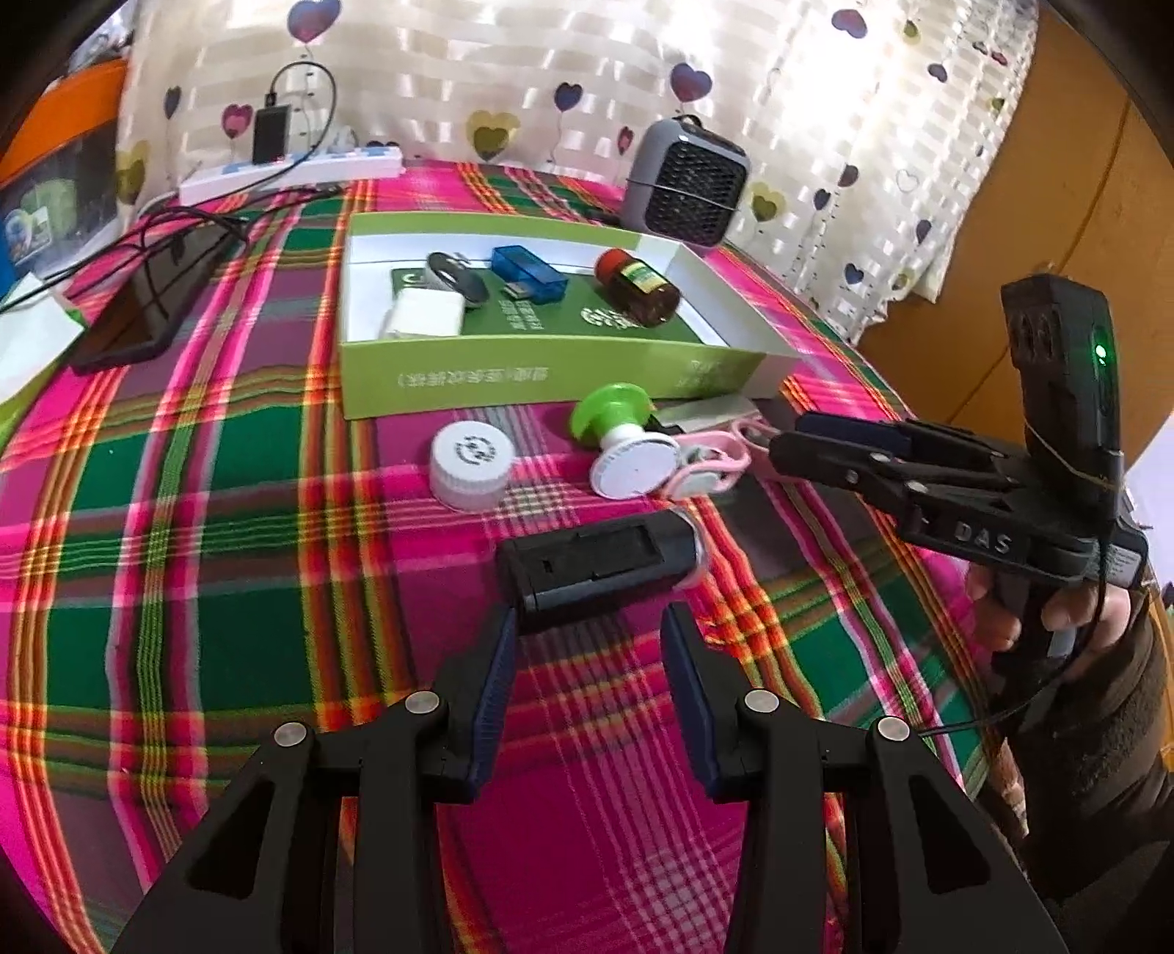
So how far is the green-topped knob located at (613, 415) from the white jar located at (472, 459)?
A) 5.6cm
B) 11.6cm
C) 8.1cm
A
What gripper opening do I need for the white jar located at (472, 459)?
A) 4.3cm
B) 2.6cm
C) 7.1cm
B
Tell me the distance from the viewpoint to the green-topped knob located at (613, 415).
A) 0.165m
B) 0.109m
A
